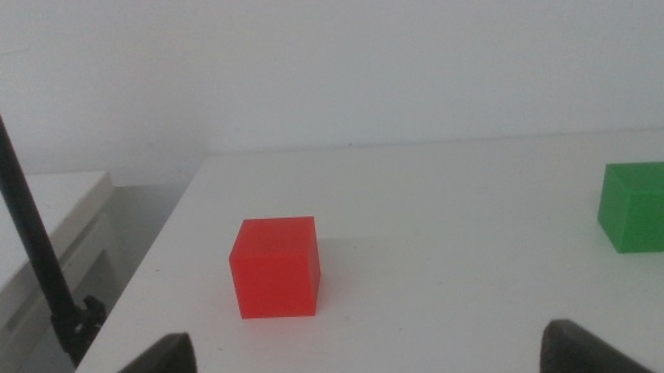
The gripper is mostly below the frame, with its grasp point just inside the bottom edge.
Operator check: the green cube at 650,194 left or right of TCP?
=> right
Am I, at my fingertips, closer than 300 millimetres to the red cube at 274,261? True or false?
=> true
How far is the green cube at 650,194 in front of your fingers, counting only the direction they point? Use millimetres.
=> ~283 millimetres
